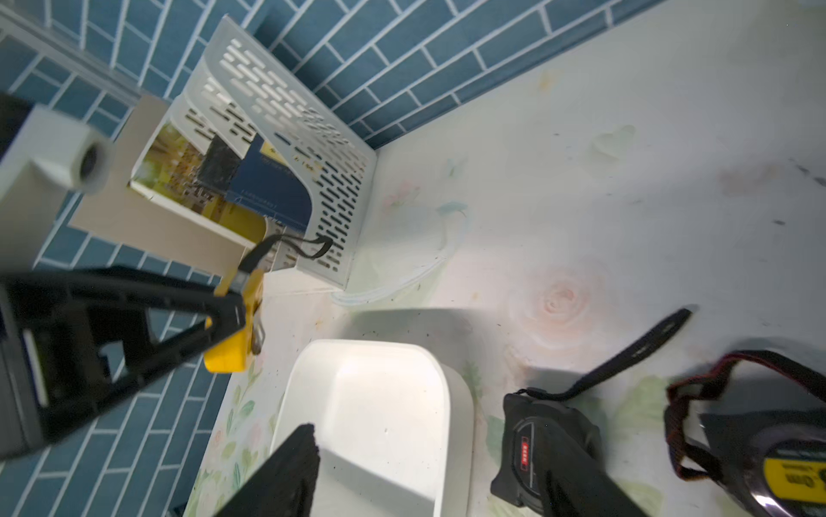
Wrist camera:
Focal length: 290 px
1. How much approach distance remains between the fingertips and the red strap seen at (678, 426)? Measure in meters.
about 0.059 meters
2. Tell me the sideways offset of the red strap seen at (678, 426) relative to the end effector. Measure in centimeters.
16.1 centimeters right
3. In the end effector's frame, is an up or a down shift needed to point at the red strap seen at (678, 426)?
down
